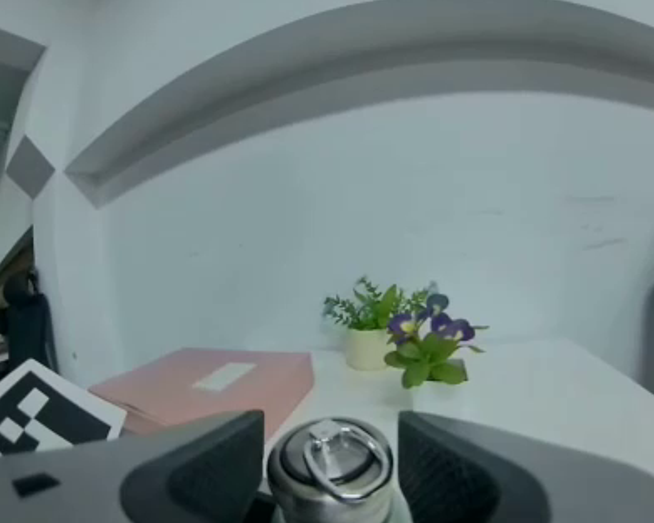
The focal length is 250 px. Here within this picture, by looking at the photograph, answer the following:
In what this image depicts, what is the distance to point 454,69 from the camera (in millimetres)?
505

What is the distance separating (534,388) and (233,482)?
0.420m

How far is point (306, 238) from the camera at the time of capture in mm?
610

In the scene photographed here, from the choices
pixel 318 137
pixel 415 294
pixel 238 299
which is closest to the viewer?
pixel 415 294

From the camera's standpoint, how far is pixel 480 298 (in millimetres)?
502

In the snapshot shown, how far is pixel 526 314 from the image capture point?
0.472m

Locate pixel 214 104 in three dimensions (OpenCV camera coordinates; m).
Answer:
(-0.334, -0.481, 0.669)

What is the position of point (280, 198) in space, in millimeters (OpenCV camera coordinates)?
(-118, -162, 627)

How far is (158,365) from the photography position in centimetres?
39.5

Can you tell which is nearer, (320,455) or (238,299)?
(320,455)

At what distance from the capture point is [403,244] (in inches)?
21.59

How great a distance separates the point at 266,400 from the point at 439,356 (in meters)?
0.214

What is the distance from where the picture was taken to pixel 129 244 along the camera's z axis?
31.60 inches

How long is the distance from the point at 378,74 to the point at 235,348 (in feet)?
2.726

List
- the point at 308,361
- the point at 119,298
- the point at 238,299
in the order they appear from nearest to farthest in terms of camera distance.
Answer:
1. the point at 308,361
2. the point at 238,299
3. the point at 119,298

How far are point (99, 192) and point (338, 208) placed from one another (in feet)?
3.483

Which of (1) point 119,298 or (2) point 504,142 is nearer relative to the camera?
(2) point 504,142

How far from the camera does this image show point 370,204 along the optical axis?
22.35 inches

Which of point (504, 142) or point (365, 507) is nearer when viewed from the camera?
point (365, 507)

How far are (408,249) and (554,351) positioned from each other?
37.1 cm

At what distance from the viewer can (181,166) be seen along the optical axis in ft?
2.358

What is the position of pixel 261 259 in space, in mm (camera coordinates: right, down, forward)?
(-170, -6, 645)

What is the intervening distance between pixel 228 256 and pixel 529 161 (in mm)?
790
